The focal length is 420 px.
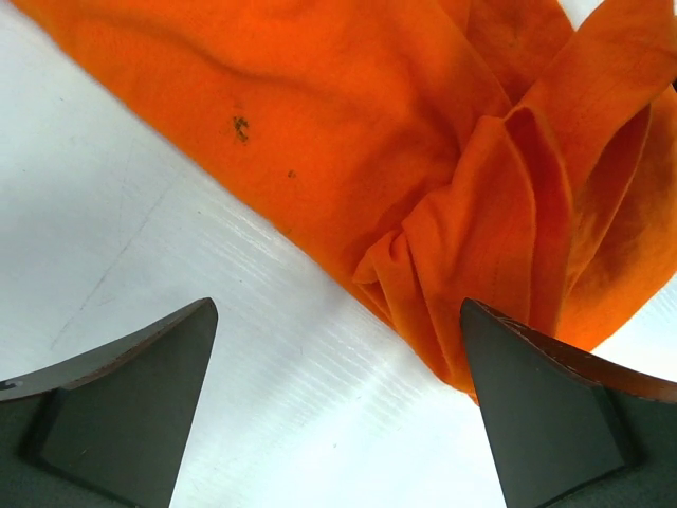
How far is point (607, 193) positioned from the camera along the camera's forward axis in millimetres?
173

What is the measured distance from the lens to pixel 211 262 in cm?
18.1

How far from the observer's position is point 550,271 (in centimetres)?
14.0

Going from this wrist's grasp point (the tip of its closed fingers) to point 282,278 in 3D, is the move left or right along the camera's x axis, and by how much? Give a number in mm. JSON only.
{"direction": "left", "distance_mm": 25}

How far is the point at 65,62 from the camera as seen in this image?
0.153m

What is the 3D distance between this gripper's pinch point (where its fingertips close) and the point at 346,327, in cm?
5.6

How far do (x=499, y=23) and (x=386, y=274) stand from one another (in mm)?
124

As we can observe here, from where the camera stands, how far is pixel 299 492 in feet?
0.724

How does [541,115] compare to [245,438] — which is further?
[245,438]

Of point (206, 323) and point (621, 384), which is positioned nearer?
point (621, 384)

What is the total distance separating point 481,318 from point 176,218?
0.415ft

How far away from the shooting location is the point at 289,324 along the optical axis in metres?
0.196

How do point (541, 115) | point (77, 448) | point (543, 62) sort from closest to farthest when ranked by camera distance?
point (77, 448), point (541, 115), point (543, 62)

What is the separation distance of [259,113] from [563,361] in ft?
0.441

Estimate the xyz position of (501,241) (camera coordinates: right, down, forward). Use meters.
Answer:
(0.058, -0.007, 0.148)

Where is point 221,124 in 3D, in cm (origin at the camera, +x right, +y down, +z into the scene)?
(-4.7, -5.3, 16.2)

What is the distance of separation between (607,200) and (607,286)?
0.140 ft

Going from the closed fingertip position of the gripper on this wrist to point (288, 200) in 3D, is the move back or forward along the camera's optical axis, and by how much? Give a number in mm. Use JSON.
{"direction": "forward", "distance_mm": 24}

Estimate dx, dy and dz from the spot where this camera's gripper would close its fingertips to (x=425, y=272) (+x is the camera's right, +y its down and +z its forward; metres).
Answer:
(0.034, -0.013, 0.007)

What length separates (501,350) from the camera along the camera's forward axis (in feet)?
0.370

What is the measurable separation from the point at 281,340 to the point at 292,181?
2.97 inches

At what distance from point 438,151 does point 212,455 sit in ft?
0.592

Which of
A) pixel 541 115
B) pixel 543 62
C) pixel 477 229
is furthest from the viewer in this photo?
pixel 543 62

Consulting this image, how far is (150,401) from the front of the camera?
100 mm

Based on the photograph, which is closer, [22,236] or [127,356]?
[127,356]

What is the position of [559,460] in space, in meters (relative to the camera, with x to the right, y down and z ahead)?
(0.044, 0.041, 0.083)

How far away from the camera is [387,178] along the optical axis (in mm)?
180
